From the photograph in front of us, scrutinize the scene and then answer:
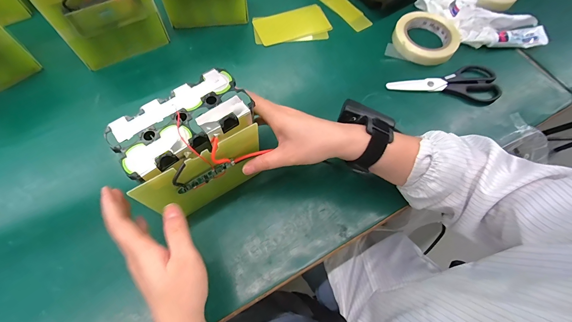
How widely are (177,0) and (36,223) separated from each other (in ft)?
1.278

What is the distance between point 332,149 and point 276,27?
12.60 inches

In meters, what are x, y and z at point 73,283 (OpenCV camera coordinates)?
(-0.263, 0.151, 0.345)

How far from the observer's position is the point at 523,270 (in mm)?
249

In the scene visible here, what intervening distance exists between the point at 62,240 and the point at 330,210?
1.170 feet

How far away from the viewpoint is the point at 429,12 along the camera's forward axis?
1.763 feet

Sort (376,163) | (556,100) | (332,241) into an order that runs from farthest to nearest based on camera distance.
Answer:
(556,100) > (332,241) > (376,163)

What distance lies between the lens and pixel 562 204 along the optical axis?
0.255 m

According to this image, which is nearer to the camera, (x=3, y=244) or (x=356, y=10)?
(x=3, y=244)

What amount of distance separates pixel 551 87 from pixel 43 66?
2.932 ft

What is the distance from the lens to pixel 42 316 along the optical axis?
1.071ft

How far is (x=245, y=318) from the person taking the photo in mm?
517

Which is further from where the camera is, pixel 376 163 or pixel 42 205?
pixel 42 205

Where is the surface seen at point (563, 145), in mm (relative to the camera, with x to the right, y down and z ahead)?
(1320, -72, 1327)

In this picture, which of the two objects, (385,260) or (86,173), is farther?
(385,260)

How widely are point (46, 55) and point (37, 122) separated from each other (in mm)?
135

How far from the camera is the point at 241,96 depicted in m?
0.290

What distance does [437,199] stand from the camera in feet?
1.117

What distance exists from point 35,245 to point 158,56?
0.335m

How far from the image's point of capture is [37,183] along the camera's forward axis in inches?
15.46

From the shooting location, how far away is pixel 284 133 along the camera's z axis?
0.312 m

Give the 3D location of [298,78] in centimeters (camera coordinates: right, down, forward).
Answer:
(2.2, -14.2, 47.9)

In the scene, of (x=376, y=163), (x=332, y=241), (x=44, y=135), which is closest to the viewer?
(x=376, y=163)
